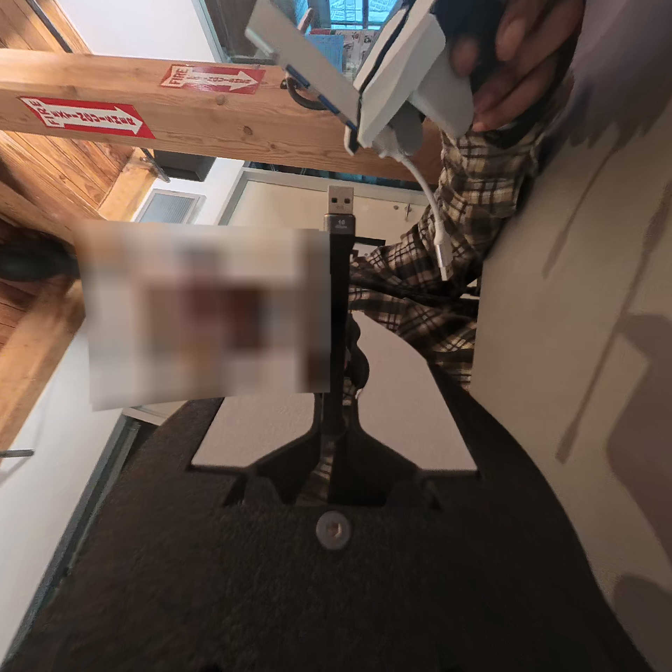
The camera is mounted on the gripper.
what is the distance from camera to pixel (x=359, y=75) minus the distance to pixel (x=279, y=488)
[cm] Roughly 10.6 cm
Give me the range from the camera to pixel (x=482, y=285). [cm] Roughly 37.9 cm
Pixel (x=256, y=171) or pixel (x=5, y=645), which one's closer? Pixel (x=5, y=645)
I'd like to know which is nearer the camera: pixel (x=429, y=587) or pixel (x=261, y=212). Pixel (x=429, y=587)
How distant is pixel (x=5, y=645) from pixel (x=429, y=587), in cm? Roughly 294.8 cm
how far apart pixel (x=261, y=212) and pixel (x=482, y=285)
[cm] Roughly 262.0 cm
How far off is pixel (x=279, y=488) from pixel (x=256, y=171), in cm? Roughly 318.5 cm
